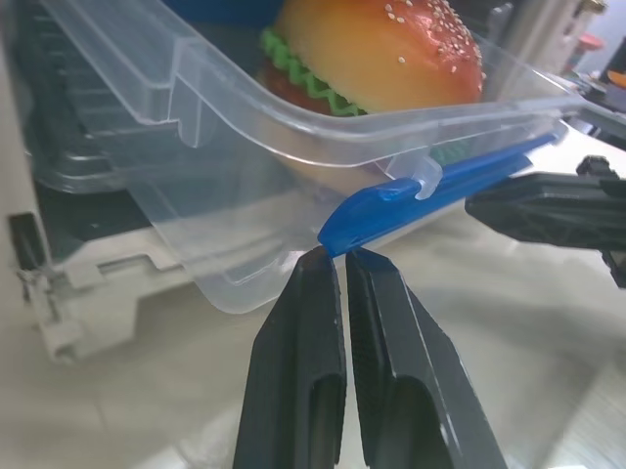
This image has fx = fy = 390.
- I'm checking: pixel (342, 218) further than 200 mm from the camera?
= no
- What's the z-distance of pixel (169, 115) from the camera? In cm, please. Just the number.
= 10.2
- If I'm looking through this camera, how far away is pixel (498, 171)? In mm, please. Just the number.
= 163
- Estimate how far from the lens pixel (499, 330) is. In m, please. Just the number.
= 0.231
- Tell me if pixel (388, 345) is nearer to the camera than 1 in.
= no
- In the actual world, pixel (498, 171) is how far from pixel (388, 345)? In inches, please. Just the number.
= 5.0
